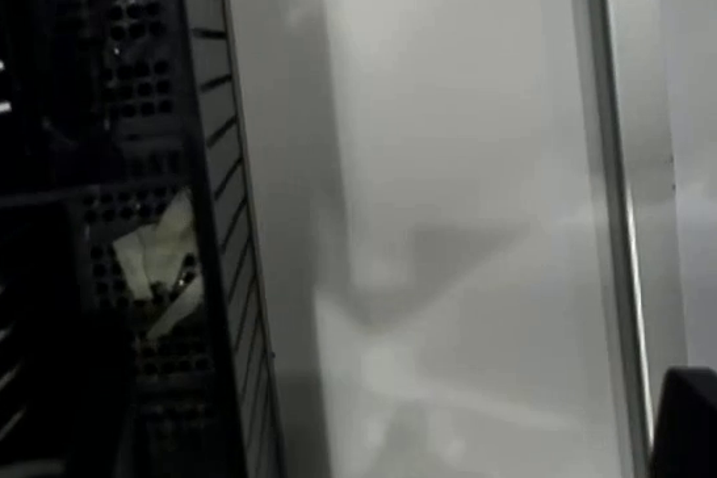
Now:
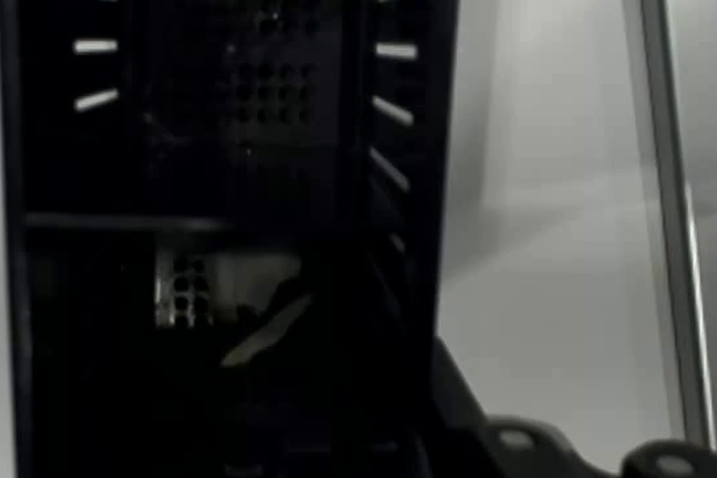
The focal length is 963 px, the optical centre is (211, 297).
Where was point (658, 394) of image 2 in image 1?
[599, 359]
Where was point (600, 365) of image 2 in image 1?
[545, 330]
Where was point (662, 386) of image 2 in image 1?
[602, 351]
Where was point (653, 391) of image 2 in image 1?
[594, 356]
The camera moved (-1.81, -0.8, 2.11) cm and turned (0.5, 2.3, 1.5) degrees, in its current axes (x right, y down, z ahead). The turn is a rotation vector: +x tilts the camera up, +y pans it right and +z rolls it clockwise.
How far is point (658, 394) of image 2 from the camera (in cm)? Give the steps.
Same point in image 1: (599, 359)
Lens distortion: small
Corrected for the turn = (599, 359) rotated by (-0.5, -2.3, -1.5) degrees = (557, 357)
Shift in x = 557 - 658 = -101 px
Pixels from centre = 557 - 211 = 346 px
Depth = (focal length · move right - pixels from centre · move ahead) / shift = (963 · (-1.81) - 346 · 2.11) / (-101) = (-1743.03 - 730.06) / (-101) = -2473.09 / (-101) = 24.5 cm
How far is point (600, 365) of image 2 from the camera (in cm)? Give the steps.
Same point in image 1: (545, 330)
Lens distortion: small
Corrected for the turn = (545, 330) rotated by (-0.5, -2.3, -1.5) degrees = (503, 330)
Shift in x = 503 - 600 = -97 px
Pixels from centre = 503 - 211 = 292 px
Depth = (focal length · move right - pixels from centre · move ahead) / shift = (963 · (-1.81) - 292 · 2.11) / (-97) = (-1743.03 - 616.12) / (-97) = -2359.15 / (-97) = 24.3 cm
